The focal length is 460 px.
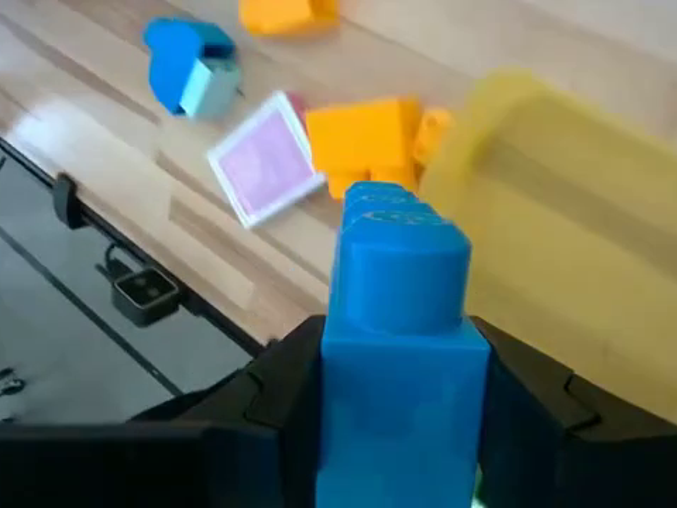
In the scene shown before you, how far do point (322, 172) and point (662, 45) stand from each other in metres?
0.187

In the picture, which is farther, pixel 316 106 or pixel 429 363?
pixel 316 106

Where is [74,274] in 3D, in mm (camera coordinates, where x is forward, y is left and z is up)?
(2277, 1297, -100)

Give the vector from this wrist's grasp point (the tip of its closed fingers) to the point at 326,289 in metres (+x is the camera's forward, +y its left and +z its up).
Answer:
(0.250, 0.023, -0.009)

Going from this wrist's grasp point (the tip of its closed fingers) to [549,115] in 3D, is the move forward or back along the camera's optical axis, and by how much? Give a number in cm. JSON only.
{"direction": "forward", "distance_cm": 13.2}

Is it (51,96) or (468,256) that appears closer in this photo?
(468,256)

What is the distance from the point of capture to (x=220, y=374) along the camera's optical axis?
6.200 feet

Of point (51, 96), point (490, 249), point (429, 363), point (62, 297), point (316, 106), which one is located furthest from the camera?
point (62, 297)

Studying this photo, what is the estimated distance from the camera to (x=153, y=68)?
13.33 inches

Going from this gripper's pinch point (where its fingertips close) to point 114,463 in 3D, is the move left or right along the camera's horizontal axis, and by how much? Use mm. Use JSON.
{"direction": "left", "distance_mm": 31}

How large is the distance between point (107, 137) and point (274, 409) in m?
0.455

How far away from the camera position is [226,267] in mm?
411

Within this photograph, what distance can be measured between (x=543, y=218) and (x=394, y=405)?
210mm

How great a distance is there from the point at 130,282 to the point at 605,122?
395mm

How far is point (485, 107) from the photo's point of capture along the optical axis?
257 mm

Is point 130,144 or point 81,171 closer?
point 130,144

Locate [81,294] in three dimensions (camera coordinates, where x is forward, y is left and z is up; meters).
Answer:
(2.301, 1.277, -0.199)

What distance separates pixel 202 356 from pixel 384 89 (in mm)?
1817

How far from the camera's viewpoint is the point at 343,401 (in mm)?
84

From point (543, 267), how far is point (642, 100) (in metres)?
0.100

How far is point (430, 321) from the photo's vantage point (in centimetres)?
8.5

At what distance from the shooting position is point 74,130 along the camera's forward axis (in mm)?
468

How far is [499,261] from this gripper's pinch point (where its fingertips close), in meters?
0.192

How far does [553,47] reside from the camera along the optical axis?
0.755 ft

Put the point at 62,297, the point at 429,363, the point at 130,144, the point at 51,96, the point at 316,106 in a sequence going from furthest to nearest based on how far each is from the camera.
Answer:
1. the point at 62,297
2. the point at 51,96
3. the point at 130,144
4. the point at 316,106
5. the point at 429,363

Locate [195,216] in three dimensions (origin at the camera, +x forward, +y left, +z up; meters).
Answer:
(0.413, 0.128, 0.033)

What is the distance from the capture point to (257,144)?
1.071 ft
